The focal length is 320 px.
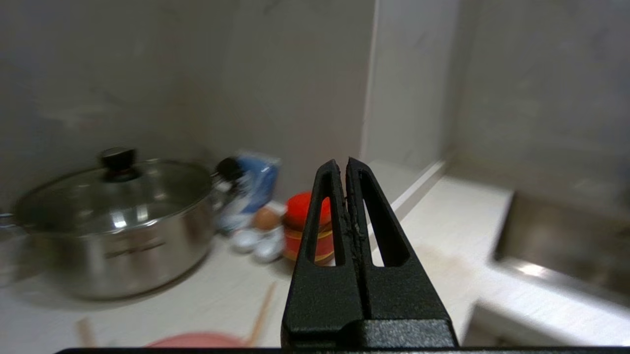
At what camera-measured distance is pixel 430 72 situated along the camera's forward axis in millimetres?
566

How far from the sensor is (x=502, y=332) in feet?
1.33

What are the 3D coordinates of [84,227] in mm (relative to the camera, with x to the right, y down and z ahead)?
(-318, 63, 443)

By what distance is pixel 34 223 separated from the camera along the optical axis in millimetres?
396

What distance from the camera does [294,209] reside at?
0.45 metres

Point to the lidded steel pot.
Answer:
[112,221]

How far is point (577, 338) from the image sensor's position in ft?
1.20

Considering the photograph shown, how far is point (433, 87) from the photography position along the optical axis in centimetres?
60.3

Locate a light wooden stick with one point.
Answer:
(262, 314)

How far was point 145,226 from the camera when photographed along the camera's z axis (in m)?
0.39

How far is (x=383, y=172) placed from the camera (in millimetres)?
517

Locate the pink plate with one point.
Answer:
(197, 340)
